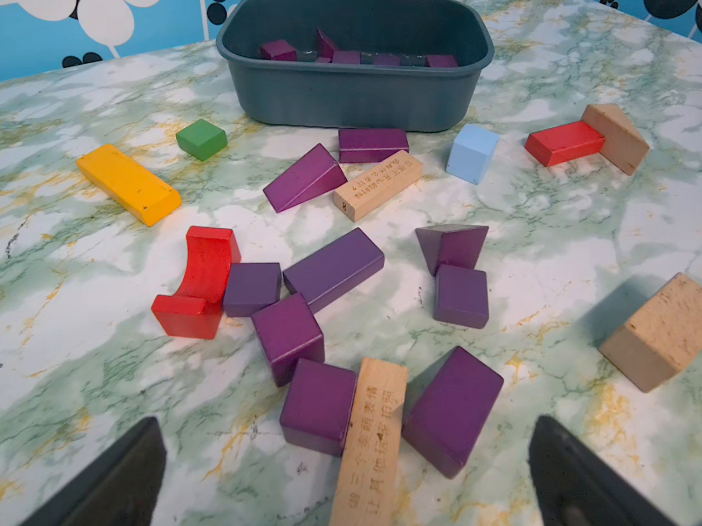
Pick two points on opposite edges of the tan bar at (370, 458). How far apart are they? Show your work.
Real span: about 2.5 cm
Edges: (342, 453), (398, 463)
Span in pixels = sqrt((398 - 342)^2 + (463 - 453)^2) = 57 px
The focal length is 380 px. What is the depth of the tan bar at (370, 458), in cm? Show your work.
Depth = focal length * real span / span in pixels = 380 * 2.5 / 57 = 16.7 cm
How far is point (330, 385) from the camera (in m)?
0.180
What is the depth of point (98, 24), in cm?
43.2
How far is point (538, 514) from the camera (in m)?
0.169
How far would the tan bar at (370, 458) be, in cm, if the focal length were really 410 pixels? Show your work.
Depth = focal length * real span / span in pixels = 410 * 2.5 / 57 = 18.0 cm
